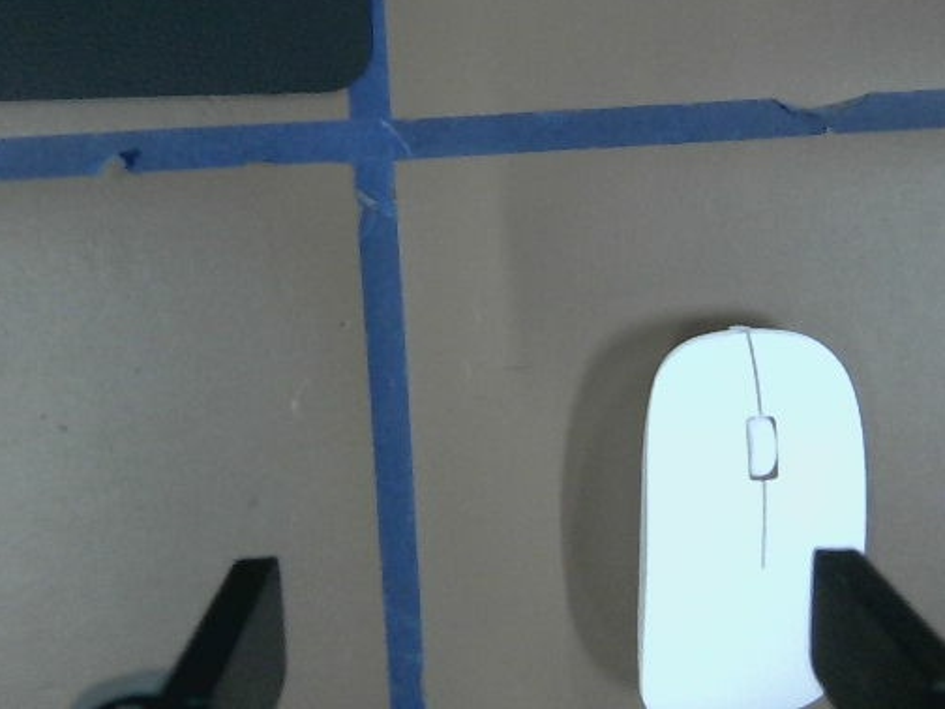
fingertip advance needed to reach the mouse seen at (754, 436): 5.4 centimeters
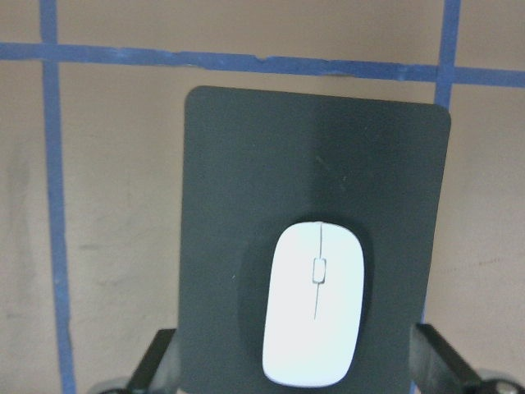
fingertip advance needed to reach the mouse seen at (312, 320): 6.8 centimeters
